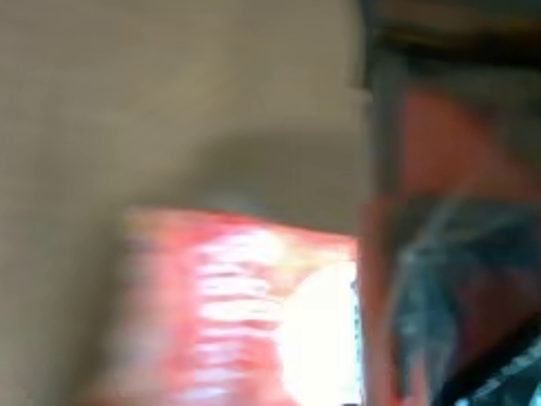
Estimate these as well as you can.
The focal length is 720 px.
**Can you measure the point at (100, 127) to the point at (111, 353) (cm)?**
6.3 cm

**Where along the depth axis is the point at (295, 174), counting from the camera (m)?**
0.203 m

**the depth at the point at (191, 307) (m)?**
0.168 m

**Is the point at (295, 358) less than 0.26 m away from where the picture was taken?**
Yes

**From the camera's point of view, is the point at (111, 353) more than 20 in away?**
No

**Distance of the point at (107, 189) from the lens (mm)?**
213 mm

